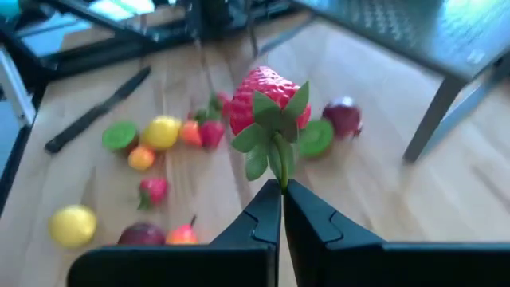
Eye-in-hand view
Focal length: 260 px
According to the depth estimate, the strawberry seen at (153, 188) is 308 mm from the camera.
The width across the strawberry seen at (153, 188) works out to 31 mm.
